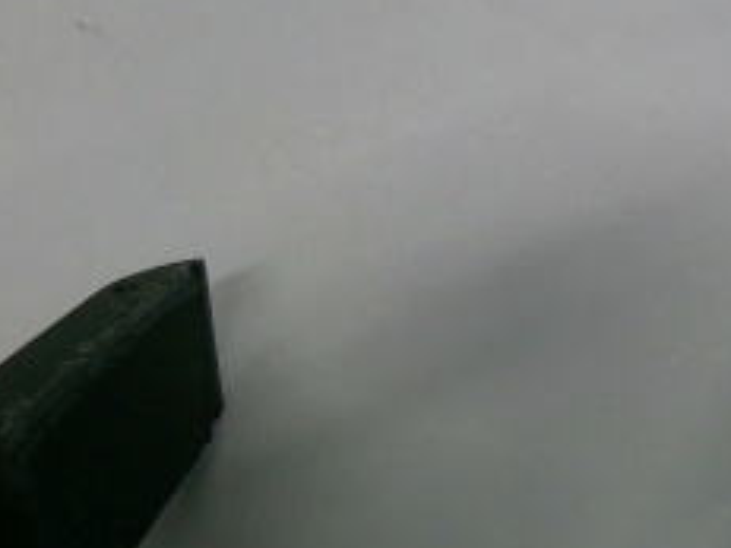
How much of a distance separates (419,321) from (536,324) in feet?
0.054

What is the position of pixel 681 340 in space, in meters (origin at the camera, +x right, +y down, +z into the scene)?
(0.043, 0.009, 0.089)

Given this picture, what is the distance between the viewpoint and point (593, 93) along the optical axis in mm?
110

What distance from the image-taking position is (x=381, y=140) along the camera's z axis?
0.113 m

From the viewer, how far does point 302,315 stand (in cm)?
10.1

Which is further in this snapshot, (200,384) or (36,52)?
(36,52)

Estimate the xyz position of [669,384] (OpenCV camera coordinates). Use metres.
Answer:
(0.041, 0.015, 0.088)

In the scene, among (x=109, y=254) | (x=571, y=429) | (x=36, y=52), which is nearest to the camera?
(x=571, y=429)

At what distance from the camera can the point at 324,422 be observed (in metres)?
0.094

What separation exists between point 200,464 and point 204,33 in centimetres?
8.1

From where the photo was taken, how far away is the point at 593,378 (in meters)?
0.090

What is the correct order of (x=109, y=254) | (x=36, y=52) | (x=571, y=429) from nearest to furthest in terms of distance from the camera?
(x=571, y=429) < (x=109, y=254) < (x=36, y=52)

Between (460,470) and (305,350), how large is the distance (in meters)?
0.027

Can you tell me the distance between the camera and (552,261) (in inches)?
3.84

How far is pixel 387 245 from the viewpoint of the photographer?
0.341 feet

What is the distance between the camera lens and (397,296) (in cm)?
10.0

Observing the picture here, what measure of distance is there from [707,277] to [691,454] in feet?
0.083

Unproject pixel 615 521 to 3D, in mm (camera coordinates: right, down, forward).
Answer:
(31, 31, 83)

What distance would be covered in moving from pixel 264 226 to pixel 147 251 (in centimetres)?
1.8

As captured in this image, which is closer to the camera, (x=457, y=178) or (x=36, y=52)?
(x=457, y=178)

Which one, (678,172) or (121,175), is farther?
(121,175)

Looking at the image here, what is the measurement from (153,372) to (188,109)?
0.061 meters

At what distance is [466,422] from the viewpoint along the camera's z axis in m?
0.091
